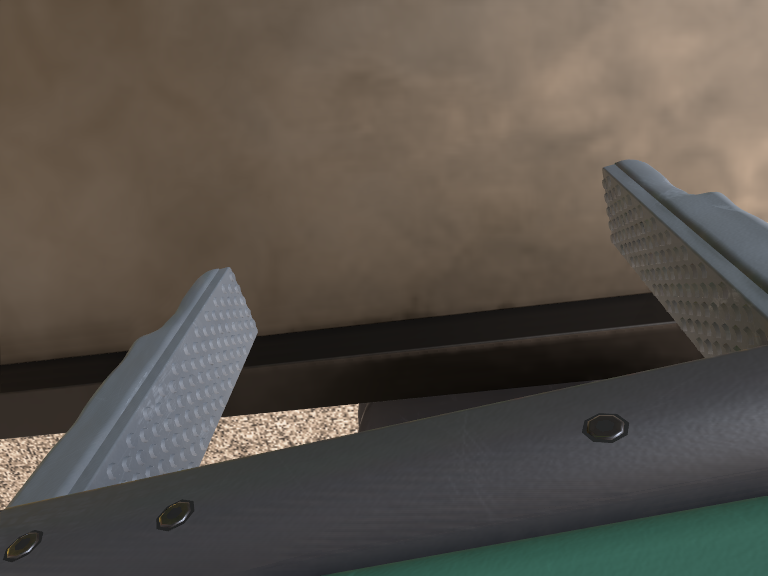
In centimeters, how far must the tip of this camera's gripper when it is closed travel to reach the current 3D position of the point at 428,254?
24.1

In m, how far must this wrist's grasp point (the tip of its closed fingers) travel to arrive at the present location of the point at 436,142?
0.223

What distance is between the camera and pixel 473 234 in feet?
1.370

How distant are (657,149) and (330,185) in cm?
20.8

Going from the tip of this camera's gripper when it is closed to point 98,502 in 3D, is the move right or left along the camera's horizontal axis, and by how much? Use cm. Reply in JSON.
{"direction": "left", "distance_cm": 4.7}

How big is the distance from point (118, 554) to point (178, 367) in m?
0.075

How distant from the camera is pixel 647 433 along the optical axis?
6.4 cm

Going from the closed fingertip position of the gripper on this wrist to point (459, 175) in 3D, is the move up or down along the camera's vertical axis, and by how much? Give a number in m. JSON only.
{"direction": "up", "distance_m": 0.063}

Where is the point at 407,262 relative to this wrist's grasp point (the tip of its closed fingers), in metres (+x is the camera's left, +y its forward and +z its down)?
(-0.006, 0.243, -0.008)

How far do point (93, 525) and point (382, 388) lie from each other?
1.160ft

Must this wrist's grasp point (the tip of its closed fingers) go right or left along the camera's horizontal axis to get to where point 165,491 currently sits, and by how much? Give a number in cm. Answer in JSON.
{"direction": "left", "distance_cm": 3.8}

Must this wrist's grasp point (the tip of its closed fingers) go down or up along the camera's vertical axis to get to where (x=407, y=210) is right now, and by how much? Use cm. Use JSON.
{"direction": "up", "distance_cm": 4.2}

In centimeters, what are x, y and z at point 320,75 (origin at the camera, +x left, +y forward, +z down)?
(3.8, 37.6, -12.9)

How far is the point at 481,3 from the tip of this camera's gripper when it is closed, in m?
0.234

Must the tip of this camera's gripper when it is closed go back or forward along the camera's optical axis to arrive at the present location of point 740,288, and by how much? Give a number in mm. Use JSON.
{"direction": "back", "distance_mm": 84}

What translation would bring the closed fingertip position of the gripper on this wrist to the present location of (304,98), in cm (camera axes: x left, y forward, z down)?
(5.9, 19.7, -10.7)

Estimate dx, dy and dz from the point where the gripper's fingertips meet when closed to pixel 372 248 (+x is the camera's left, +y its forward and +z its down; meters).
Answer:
(0.018, 0.239, -0.017)

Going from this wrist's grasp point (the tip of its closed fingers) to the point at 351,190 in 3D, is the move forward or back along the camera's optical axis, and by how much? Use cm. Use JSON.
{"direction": "forward", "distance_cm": 22.2}

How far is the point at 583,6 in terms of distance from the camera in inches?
13.99

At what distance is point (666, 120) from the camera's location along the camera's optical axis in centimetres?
38.1
